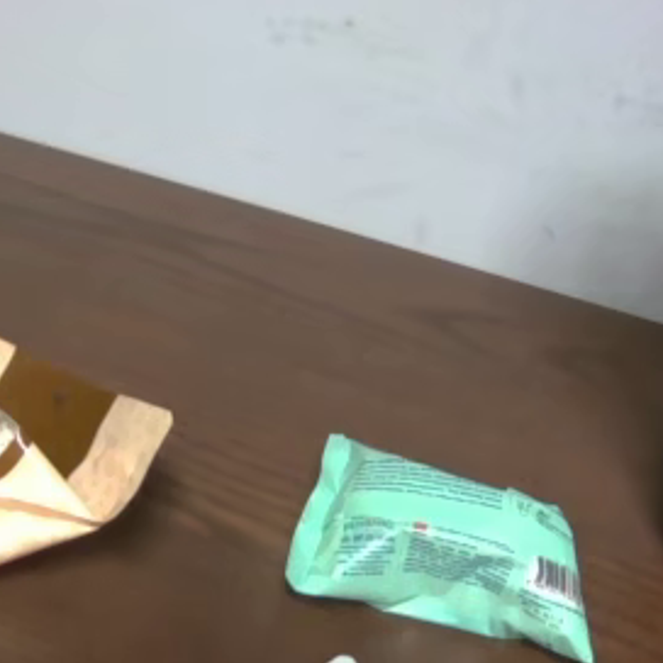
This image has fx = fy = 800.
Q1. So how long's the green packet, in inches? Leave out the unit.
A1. 4.3

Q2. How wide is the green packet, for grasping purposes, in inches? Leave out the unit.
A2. 2.2

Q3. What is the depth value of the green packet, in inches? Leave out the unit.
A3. 12.0

